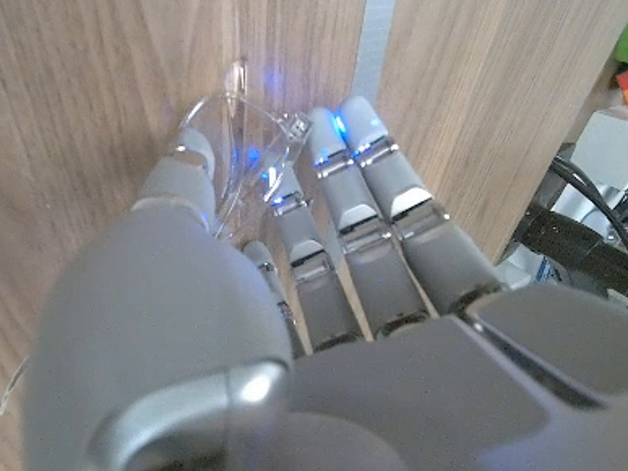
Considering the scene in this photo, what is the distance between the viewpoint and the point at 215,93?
147 millimetres

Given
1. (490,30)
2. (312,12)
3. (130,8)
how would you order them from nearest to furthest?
(130,8) < (312,12) < (490,30)

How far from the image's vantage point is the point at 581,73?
0.33 metres

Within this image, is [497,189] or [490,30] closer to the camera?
[490,30]

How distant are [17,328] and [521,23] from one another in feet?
1.05

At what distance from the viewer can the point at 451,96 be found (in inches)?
9.66

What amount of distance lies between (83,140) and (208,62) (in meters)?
0.06

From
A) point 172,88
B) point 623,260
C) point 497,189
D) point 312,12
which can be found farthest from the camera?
point 623,260

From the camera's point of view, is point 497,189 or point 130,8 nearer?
point 130,8

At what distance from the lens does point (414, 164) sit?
257 mm

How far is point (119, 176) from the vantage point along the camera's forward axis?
0.14m

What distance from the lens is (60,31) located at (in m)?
0.10

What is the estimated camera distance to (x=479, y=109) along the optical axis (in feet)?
0.89

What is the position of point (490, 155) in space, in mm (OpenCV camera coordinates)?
(131, -56, 312)

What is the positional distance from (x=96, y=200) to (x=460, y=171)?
0.836 feet

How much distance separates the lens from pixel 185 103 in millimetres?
141

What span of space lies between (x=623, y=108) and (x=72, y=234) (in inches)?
24.22

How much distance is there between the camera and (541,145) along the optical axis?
35.8cm

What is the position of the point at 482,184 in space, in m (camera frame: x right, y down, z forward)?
(0.134, -0.038, 0.330)

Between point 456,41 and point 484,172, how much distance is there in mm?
125

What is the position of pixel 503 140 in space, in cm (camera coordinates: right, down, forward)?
(14.1, -6.6, 31.3)

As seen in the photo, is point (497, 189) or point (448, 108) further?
point (497, 189)

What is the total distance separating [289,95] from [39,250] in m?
0.13
